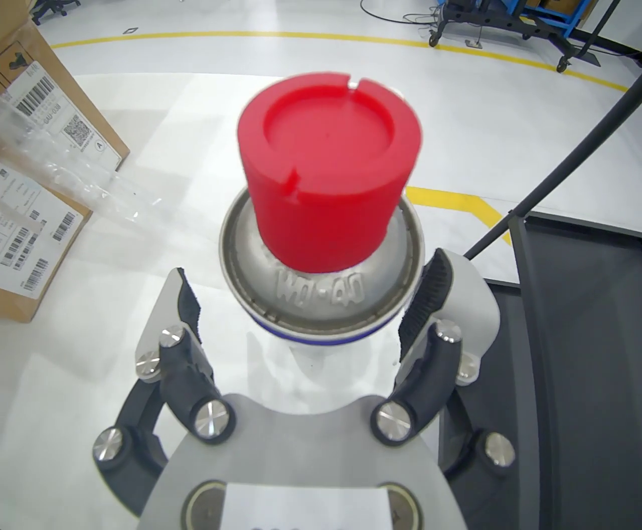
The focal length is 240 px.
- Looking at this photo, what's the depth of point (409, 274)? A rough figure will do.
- 0.10 metres.
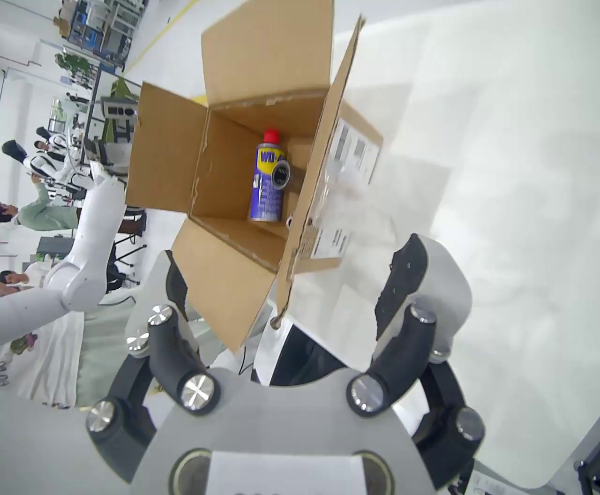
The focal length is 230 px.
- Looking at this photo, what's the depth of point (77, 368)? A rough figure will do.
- 0.56 metres.
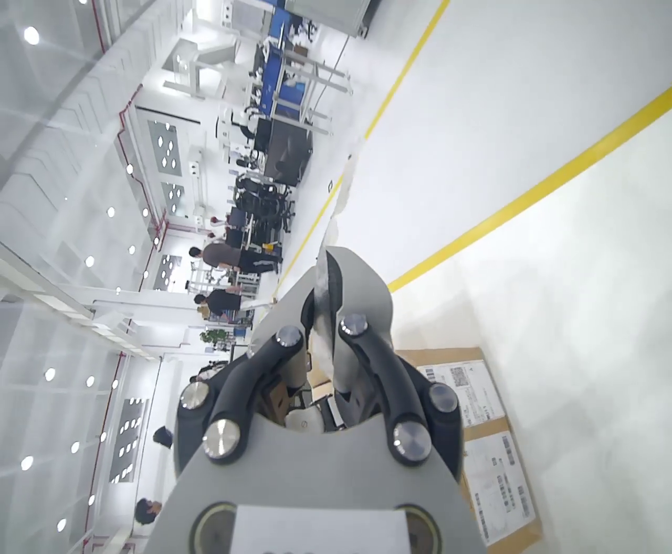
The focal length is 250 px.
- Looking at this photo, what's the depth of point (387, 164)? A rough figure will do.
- 1.84 metres.
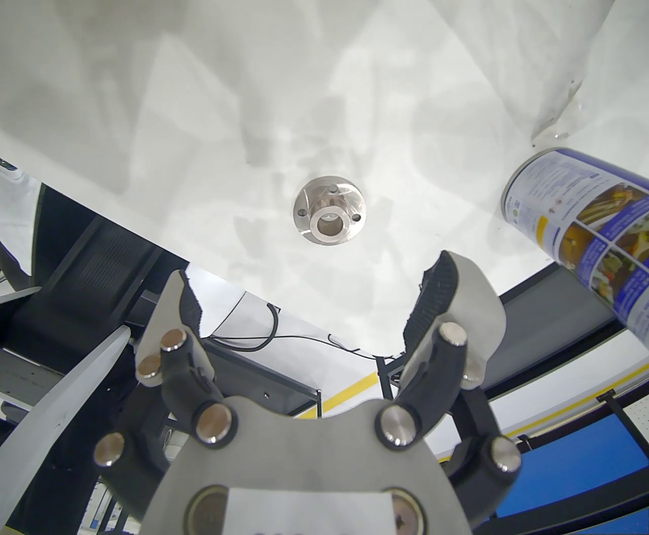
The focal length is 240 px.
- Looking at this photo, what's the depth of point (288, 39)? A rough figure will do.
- 0.13 metres.
